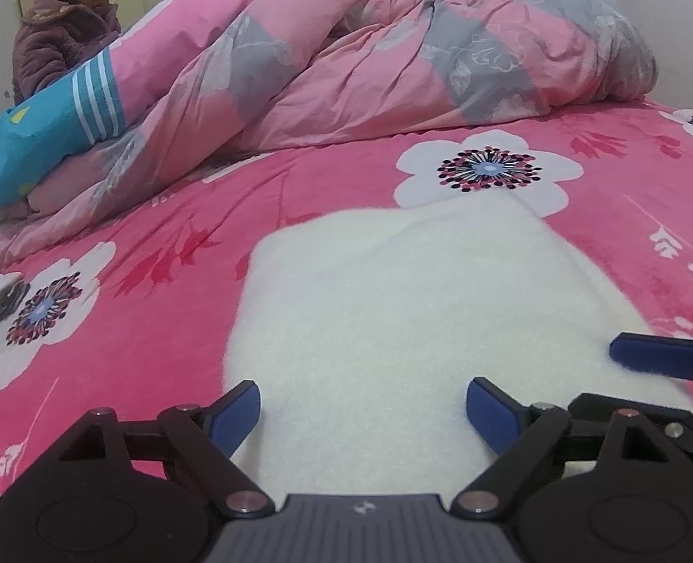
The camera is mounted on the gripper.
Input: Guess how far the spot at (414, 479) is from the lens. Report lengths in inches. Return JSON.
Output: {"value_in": 4.8}
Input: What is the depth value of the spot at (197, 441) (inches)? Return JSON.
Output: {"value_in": 3.2}
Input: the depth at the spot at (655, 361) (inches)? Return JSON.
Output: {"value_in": 5.4}
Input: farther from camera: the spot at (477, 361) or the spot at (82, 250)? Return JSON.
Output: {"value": "spot at (82, 250)"}
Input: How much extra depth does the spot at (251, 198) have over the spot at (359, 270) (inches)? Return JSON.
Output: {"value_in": 10.3}
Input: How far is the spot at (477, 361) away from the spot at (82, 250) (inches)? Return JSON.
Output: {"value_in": 22.1}
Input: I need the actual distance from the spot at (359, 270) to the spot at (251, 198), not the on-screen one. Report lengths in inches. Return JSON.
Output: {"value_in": 12.2}
